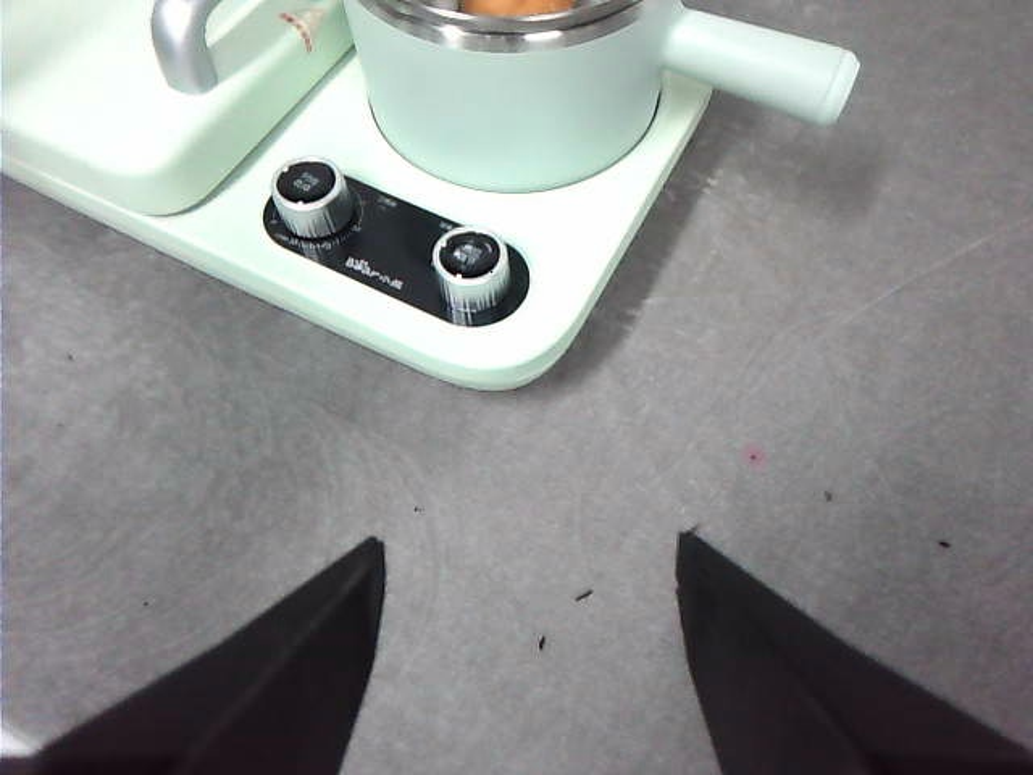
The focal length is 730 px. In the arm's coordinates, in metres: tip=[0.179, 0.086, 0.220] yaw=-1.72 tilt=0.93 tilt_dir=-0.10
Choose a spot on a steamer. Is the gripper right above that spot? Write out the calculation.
Steamer: at (517, 97)
Where the gripper would land: (555, 724)
Offset right in the image ≈ -0.012 m
Offset up in the image ≈ 0.225 m
Image right, in the arm's axes = (cos(yaw), sin(yaw)) = (cos(-1.72), sin(-1.72)) = (-0.149, -0.989)
Image up, in the arm's axes = (-sin(yaw), cos(yaw)) = (0.989, -0.149)
Move = offset right · image right + offset up · image up = -0.012 · (-0.149, -0.989) + 0.225 · (0.989, -0.149) = (0.224, -0.022) m
Goal = tip + move = (0.179, 0.086) + (0.224, -0.022) = (0.403, 0.064) m
Length of the move = √(0.224² + (-0.022)²) = 0.225 m
Lined up (within 0.02 m)? 0.225 ≥ 0.02, so no
